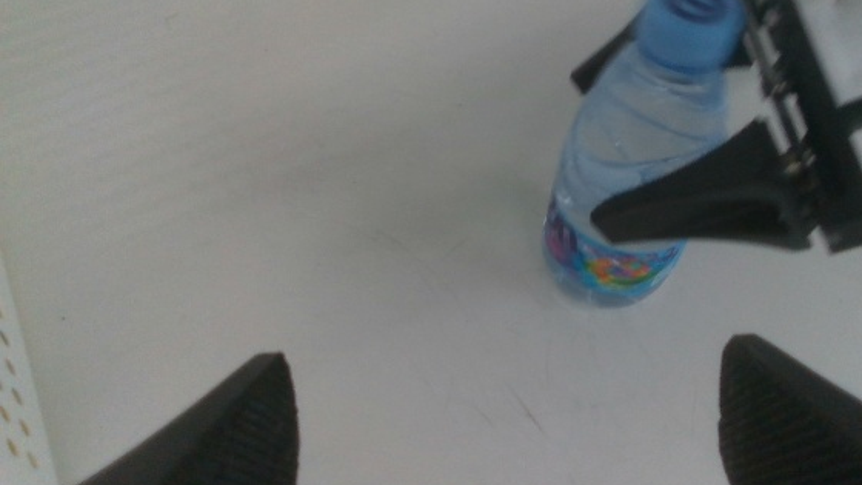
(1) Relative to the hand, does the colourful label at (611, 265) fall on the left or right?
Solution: right
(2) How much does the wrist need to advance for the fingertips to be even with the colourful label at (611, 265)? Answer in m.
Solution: 0.158 m
